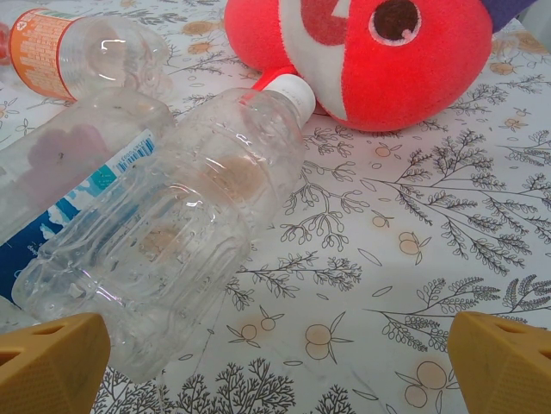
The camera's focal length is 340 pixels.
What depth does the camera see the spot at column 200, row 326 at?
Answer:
Approx. 0.15 m.
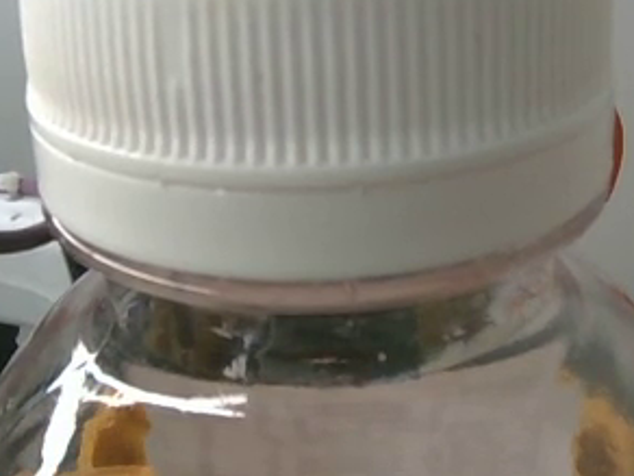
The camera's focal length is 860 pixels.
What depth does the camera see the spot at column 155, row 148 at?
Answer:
Approx. 0.07 m.
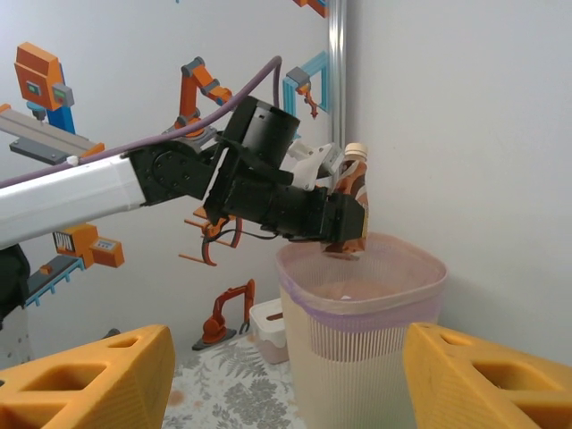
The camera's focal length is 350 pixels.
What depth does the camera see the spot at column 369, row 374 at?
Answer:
Approx. 0.51 m.
